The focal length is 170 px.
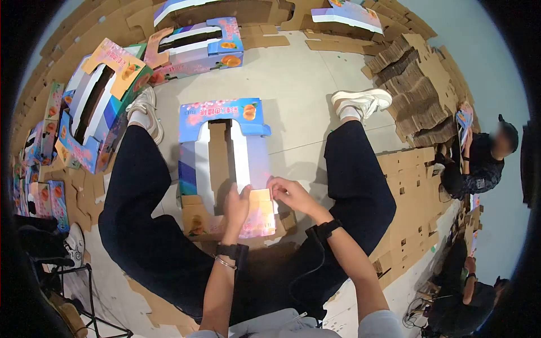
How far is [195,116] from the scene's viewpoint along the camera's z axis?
452 millimetres

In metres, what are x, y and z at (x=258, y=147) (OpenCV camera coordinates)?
(-0.035, -0.048, 0.479)

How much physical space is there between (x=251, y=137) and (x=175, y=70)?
15.94 inches

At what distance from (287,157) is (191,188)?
33.0 cm

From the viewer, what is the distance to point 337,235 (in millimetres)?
338

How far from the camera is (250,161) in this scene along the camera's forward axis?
1.553 ft

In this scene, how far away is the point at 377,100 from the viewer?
1.743 ft

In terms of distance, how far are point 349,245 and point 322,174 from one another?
1.031 ft

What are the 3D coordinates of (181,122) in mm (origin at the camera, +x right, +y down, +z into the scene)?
(-260, -123, 443)

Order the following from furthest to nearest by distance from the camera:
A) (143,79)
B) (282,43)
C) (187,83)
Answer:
(282,43), (187,83), (143,79)

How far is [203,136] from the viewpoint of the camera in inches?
17.86

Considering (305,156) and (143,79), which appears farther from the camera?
(305,156)

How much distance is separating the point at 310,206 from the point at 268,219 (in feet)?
0.43

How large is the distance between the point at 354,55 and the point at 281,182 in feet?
2.92

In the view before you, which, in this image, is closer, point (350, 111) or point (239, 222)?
point (239, 222)

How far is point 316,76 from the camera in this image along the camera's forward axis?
680 millimetres

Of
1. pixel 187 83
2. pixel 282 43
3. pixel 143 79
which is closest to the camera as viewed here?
pixel 143 79

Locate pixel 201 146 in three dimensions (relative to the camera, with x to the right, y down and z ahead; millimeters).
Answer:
(-194, -52, 449)

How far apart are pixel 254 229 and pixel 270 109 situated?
413 mm

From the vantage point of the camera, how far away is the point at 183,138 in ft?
1.45

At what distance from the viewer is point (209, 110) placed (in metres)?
0.46

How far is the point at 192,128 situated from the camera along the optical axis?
444 mm

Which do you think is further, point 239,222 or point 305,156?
point 305,156
